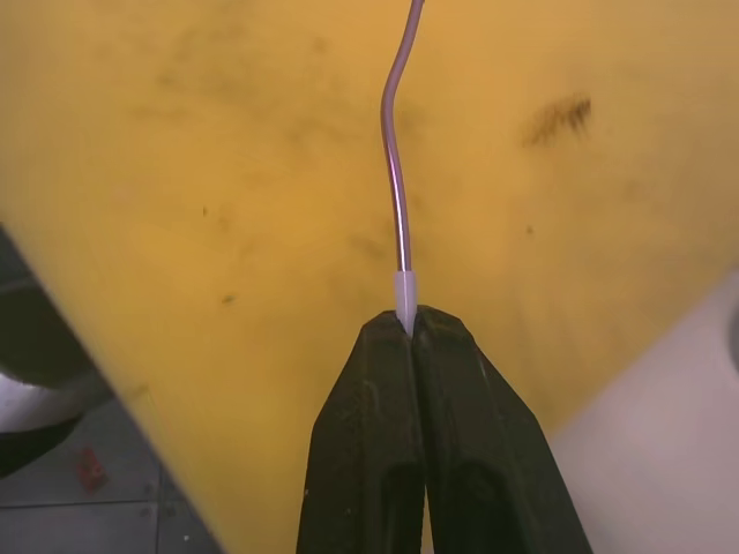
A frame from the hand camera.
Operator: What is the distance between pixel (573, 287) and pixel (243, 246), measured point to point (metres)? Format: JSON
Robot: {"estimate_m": 0.099}
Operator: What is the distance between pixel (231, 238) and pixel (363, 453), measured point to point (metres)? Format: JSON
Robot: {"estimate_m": 0.088}
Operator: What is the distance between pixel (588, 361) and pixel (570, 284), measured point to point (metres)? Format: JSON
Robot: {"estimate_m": 0.023}
